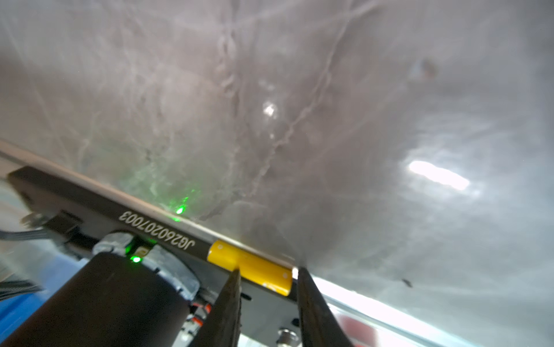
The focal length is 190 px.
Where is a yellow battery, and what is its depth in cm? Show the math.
Position in the image: (264, 272)
Opposite edges: (209, 250), (291, 284)
Apparent span = √((291 - 209)² + (284 - 250)²) = 89 px
Physical span ≈ 4.4 cm
Distance from the camera = focal length × physical span / apparent span = 190 × 4.4 / 89 = 9.4 cm
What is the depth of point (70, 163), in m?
0.105
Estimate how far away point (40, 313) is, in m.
0.084
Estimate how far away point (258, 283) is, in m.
0.101
